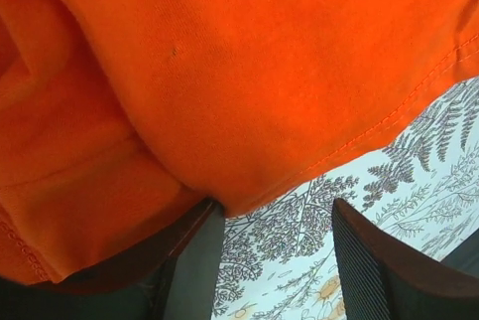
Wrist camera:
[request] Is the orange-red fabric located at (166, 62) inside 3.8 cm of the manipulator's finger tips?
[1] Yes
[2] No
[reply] [2]
